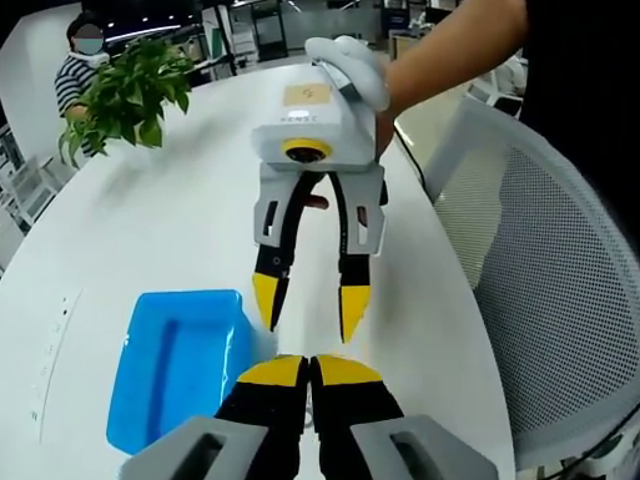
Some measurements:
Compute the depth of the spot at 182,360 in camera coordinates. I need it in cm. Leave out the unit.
22.9

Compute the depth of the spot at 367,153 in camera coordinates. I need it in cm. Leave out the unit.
15.1

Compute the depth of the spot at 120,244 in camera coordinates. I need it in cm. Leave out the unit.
37.1

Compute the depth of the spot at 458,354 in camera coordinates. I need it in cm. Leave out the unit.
21.2

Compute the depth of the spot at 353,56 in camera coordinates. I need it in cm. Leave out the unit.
11.6

